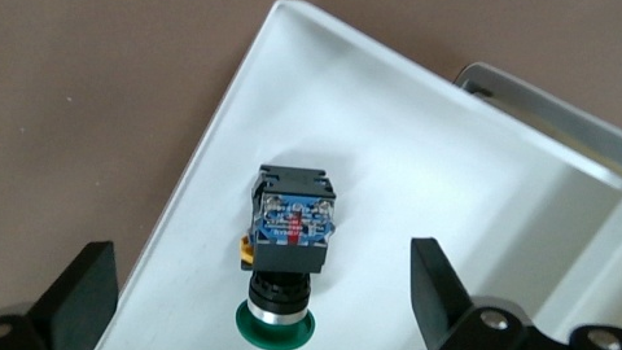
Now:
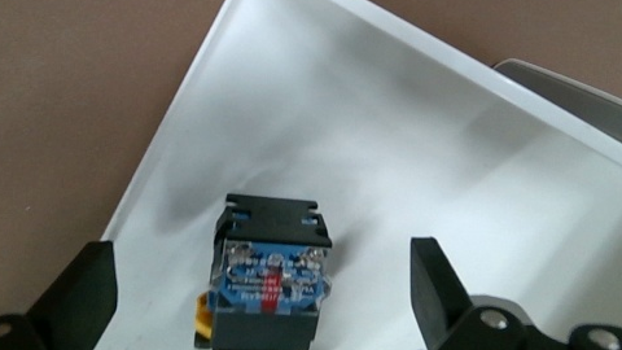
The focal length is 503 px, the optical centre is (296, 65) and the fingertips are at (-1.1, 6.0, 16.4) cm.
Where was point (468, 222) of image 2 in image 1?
[436, 185]
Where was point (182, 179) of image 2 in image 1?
[227, 157]
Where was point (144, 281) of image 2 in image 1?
[200, 228]
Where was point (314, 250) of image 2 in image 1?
[323, 201]
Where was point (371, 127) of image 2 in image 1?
[364, 115]
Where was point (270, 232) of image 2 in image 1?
[292, 188]
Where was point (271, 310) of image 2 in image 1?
[294, 242]
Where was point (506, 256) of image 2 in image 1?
[466, 211]
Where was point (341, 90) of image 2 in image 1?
[342, 89]
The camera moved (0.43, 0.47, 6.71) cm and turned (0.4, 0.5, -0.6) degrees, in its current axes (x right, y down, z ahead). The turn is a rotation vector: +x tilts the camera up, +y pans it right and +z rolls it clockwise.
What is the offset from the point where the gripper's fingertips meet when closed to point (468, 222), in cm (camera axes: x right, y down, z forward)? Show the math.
Match in image 1: (436, 185)
Lens distortion: small
Without the rotation = (436, 185) rotated by (-0.4, -0.5, 0.6) degrees = (430, 190)
Shift in x = 430 − 468 = -38 px
Pixels from centre = 430 − 296 = 134 px
Depth = (focal length × move right − pixels from centre × move ahead) / shift = (503 × 0.43 − 134 × 6.71) / (-38) = (216.29 − 899.14) / (-38) = -682.85 / (-38) = 18.0 cm
Right of the camera = (x − centre x) × depth / focal length = (468 − 296) × 18.0 / 503 = 6.2 cm
Down from the camera = (y − centre y) × depth / focal length = (222 − 65) × 18.0 / 503 = 5.6 cm
Offset = (right, down, depth) − fingertips = (6.2, 5.6, 18.0) − (-1.1, 6.0, 16.4) = (7.3, -0.4, 1.6) cm
Would the fingertips close on that exact spot? no
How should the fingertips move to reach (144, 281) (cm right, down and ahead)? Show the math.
Match in image 1: (200, 228)
Lens distortion: small
Without the rotation = (200, 228) rotated by (-0.4, -0.5, 0.6) degrees = (193, 231)
Shift in y = 231 − 281 = -50 px
Pixels from centre = 231 − 65 = 166 px
Depth = (focal length × move down − pixels from centre × move ahead) / shift = (503 × 0.47 − 166 × 6.71) / (-50) = (236.41 − 1113.86) / (-50) = -877.45 / (-50) = 17.5 cm
Right of the camera = (x − centre x) × depth / focal length = (144 − 296) × 17.5 / 503 = -5.3 cm
Down from the camera = (y − centre y) × depth / focal length = (281 − 65) × 17.5 / 503 = 7.5 cm
Offset = (right, down, depth) − fingertips = (-5.3, 7.5, 17.5) − (-1.1, 6.0, 16.4) = (-4.2, 1.5, 1.1) cm
Would the fingertips close on that exact spot? maybe
